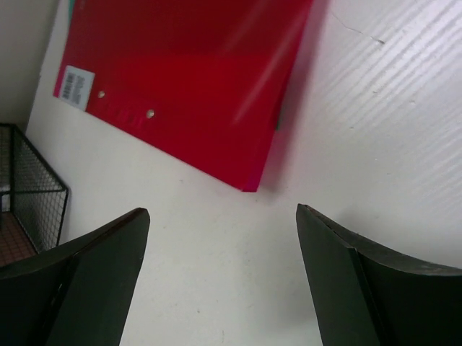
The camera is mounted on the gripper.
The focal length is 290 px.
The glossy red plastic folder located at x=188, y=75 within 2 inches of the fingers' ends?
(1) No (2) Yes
1
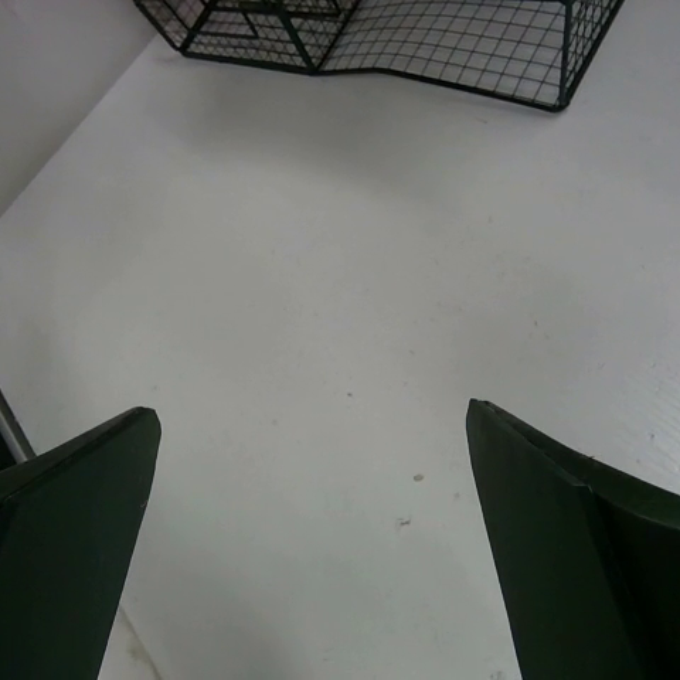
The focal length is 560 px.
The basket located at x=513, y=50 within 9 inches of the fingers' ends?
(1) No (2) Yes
1
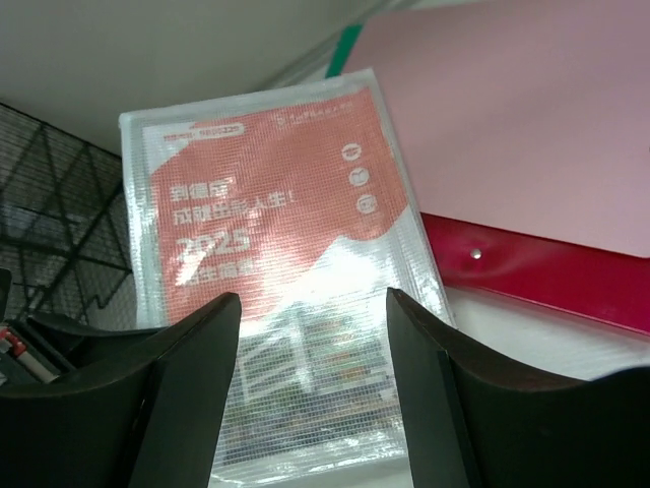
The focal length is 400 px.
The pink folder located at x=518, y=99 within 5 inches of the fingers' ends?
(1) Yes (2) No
2
